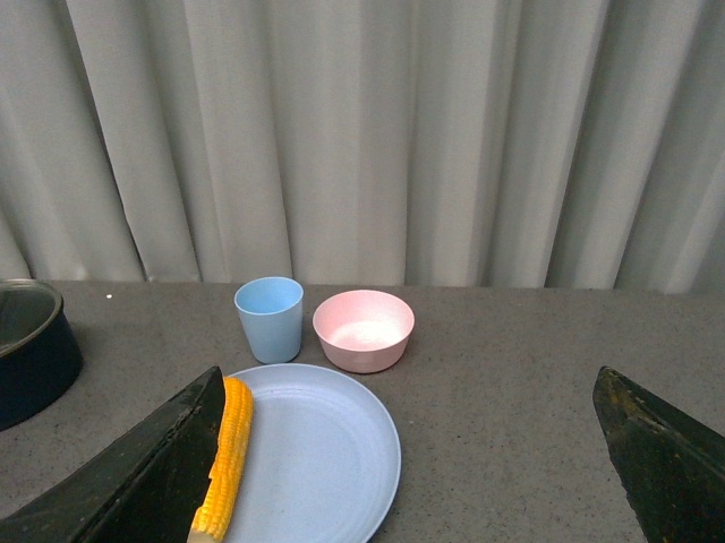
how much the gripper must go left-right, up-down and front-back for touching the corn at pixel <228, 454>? 123 mm left, 251 mm down and 177 mm forward
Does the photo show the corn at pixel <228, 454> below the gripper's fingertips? yes
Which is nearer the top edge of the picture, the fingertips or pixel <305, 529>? the fingertips
